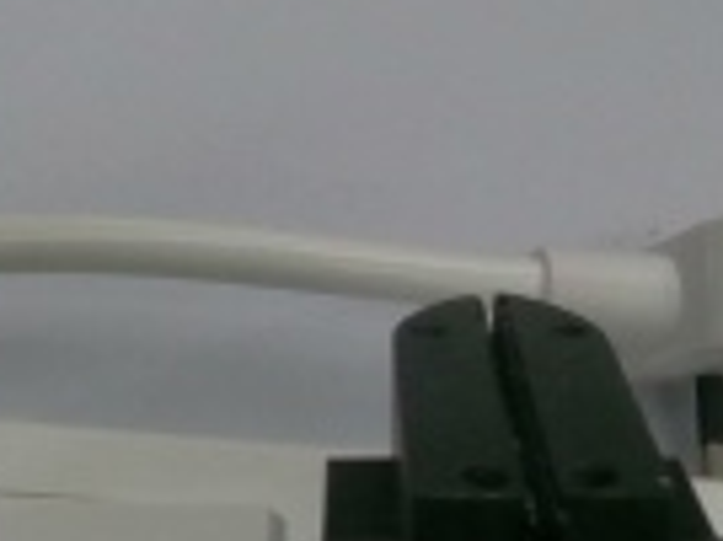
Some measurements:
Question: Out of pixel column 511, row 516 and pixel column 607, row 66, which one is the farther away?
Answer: Pixel column 607, row 66.

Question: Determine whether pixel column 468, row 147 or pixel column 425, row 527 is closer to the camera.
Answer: Pixel column 425, row 527.

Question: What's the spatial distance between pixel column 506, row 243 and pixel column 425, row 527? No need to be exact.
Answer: Roughly 10 centimetres.

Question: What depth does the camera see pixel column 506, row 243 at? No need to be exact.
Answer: Roughly 18 centimetres.

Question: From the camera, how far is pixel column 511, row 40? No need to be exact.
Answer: Roughly 21 centimetres.

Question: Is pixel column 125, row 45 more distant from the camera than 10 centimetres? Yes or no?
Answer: Yes.

